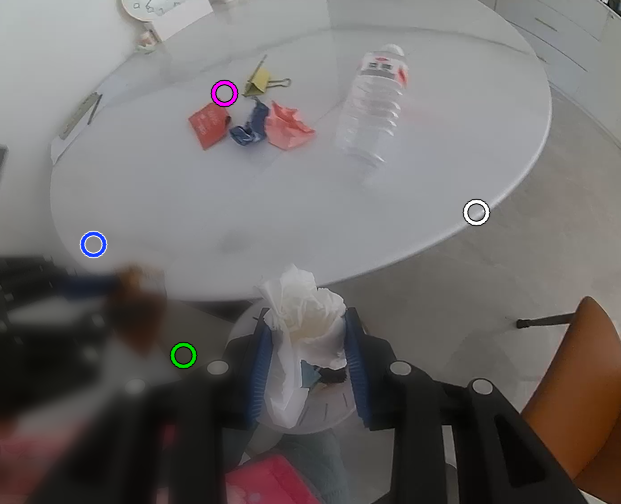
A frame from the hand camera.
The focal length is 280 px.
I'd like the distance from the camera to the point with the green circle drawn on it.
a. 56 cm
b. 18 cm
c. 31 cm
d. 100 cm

d

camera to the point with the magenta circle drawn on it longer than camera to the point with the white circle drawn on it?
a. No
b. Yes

b

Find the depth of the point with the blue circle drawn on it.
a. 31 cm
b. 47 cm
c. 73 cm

a

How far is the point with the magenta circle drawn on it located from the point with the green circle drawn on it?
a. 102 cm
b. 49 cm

a

